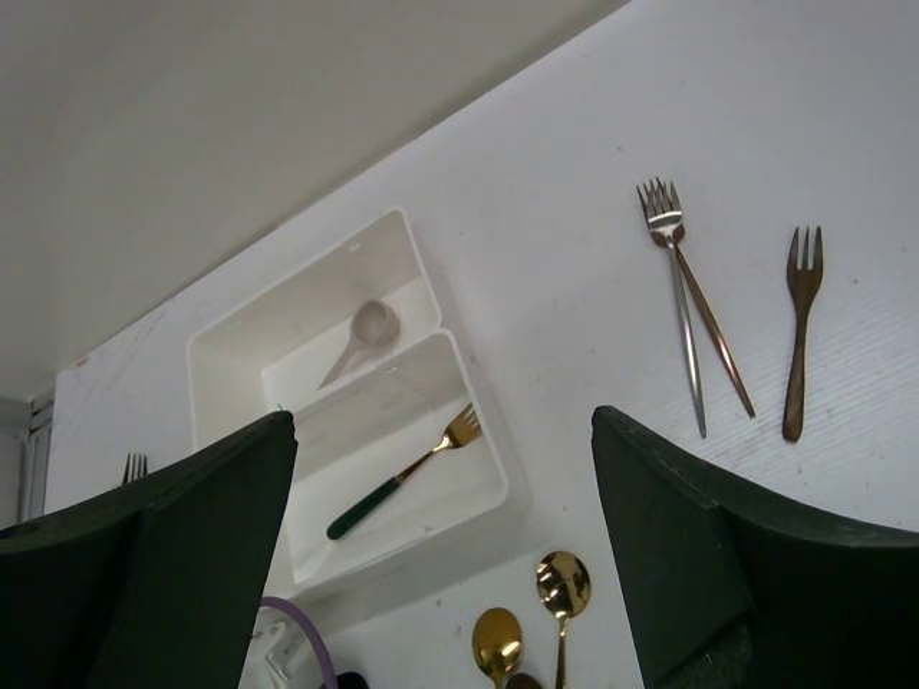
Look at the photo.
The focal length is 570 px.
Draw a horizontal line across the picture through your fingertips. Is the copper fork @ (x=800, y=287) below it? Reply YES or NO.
NO

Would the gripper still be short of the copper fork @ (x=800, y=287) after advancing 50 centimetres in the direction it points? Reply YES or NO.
NO

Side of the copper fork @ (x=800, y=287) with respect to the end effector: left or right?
right

